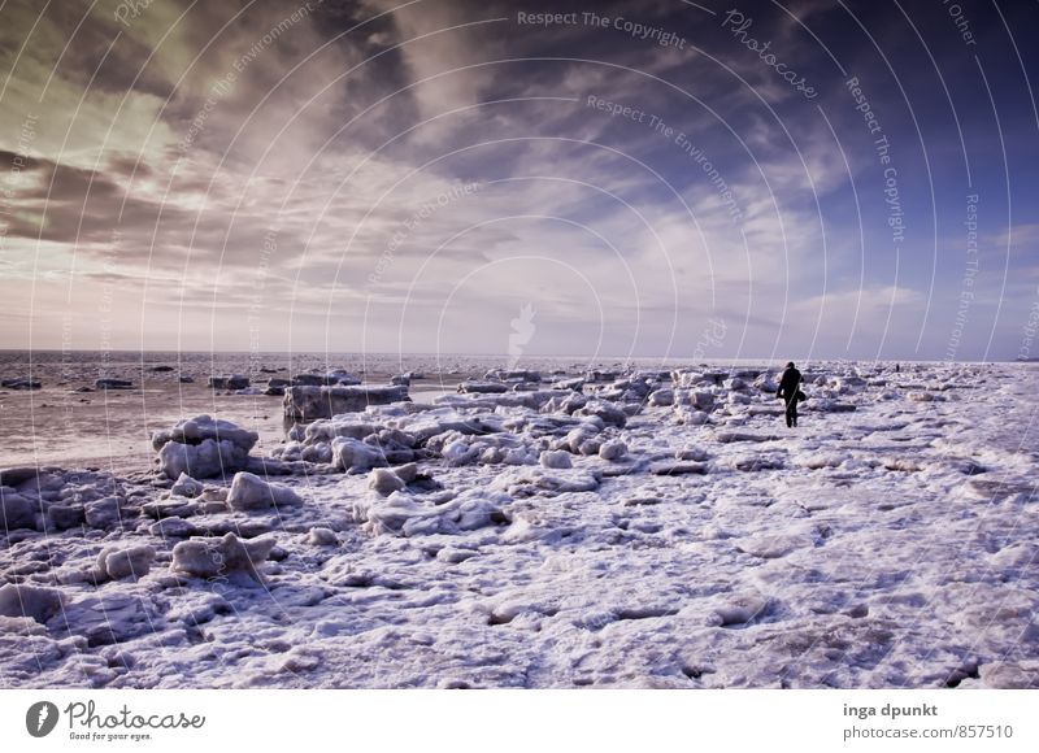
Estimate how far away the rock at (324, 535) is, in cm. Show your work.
Endpoints: (307, 538), (340, 540)
Real size ≈ 39.4 cm
Size in the image = √((340 − 307)² + (540 − 538)²) = 33 px
Focal length ≈ 570 px
Depth = focal length × real size / size in the image = 570 × 39.4 / 33 = 680.5 cm
